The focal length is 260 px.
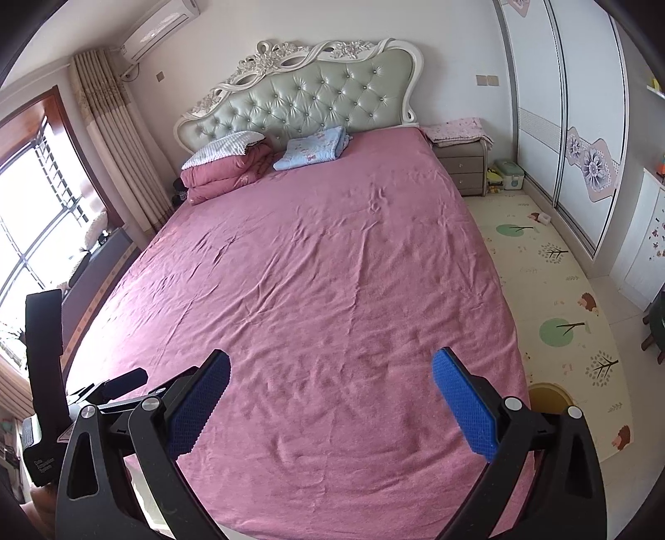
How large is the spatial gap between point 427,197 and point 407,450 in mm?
830

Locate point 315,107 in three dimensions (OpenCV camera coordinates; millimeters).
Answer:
(-116, -1269, 1581)

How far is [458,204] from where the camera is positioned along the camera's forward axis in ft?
2.63

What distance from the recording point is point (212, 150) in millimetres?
1508

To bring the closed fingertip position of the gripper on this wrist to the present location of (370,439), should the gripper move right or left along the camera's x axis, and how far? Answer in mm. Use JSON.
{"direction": "right", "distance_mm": 70}

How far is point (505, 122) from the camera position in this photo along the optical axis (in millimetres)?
1425

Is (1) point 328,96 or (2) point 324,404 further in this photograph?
(1) point 328,96

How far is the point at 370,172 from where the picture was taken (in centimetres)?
116.2

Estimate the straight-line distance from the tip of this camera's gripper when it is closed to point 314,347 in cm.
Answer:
46.2

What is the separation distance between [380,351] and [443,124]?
1.87 m

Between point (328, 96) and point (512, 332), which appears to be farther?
point (328, 96)

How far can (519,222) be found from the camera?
4.406 feet

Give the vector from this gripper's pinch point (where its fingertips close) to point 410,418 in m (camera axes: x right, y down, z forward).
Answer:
(0.143, 0.217, 0.268)

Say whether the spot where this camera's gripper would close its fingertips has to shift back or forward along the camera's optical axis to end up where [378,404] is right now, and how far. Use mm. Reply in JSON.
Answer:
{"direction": "forward", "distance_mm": 307}

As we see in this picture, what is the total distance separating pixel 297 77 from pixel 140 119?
165.7cm

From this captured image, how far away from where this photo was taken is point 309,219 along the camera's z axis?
99.2 cm

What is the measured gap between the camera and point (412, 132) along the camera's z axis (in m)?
1.46

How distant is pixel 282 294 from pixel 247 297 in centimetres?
12.5

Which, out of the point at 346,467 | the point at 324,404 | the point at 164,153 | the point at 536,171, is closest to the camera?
the point at 346,467

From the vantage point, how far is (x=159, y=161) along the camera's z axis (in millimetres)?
1941

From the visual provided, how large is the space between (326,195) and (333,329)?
2.349ft

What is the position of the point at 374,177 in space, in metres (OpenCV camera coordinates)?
(0.200, -0.470, 1.104)

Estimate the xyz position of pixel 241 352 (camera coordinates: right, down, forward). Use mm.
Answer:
(-233, 191, 620)

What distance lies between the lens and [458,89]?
135.6 centimetres

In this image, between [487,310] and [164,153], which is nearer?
[487,310]

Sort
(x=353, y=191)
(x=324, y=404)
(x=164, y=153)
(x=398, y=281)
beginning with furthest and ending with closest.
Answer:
(x=164, y=153), (x=353, y=191), (x=398, y=281), (x=324, y=404)

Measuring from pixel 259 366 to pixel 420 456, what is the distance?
0.41 meters
